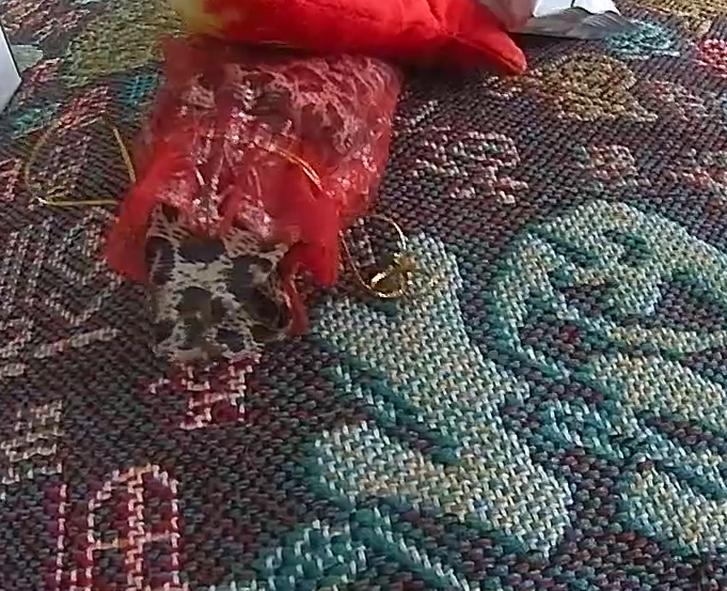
[request] Let me know the depth of pixel (539, 504). Report lengths in cm. Just the number.
[reply] 12.0
[request] Let me know the depth of pixel (543, 280). Report lengths in cm. Just the number.
[reply] 16.1
[request] Let me know the depth of pixel (536, 511). Report lengths in cm. Just the number.
[reply] 12.0
